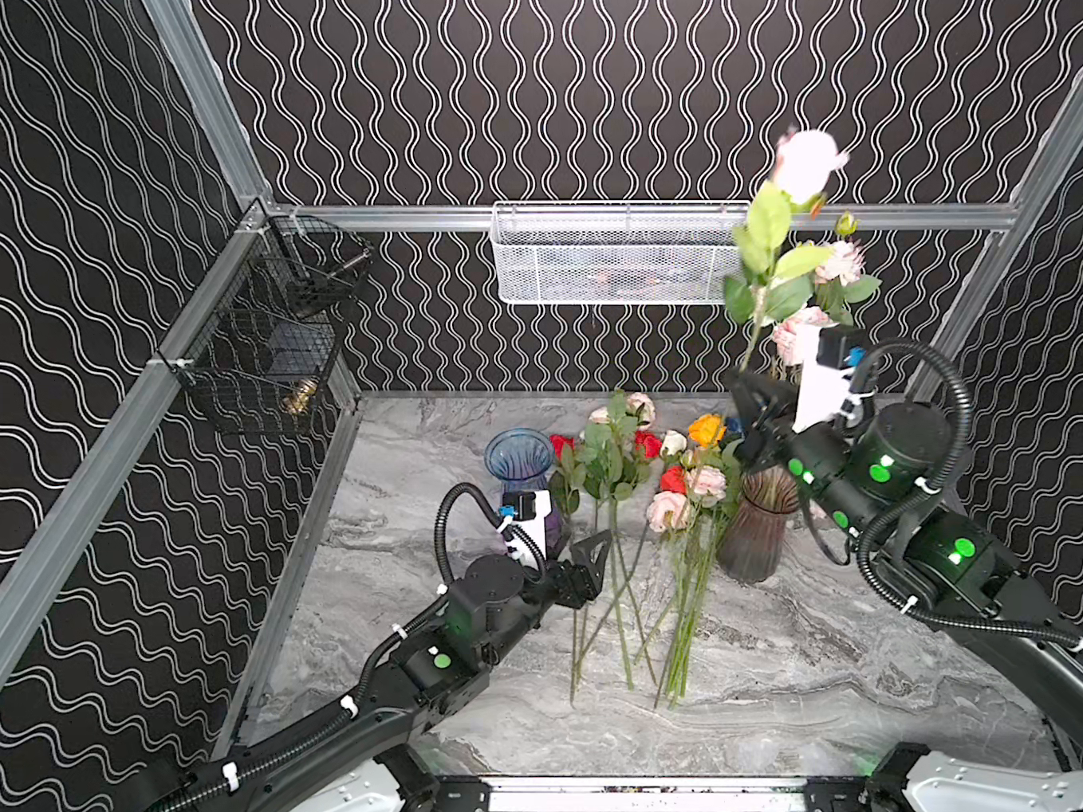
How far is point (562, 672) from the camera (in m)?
0.873
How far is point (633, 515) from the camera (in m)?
1.033
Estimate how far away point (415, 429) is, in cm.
116.6
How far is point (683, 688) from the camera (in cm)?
86.1
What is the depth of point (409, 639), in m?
0.603
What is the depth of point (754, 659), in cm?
88.7
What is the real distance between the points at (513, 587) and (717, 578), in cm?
49.1
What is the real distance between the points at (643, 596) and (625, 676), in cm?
12.9
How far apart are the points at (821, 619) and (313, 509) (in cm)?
91.5
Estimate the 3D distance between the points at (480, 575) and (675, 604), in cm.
44.7
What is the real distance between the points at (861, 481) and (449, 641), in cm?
42.8
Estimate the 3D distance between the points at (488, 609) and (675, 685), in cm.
41.1
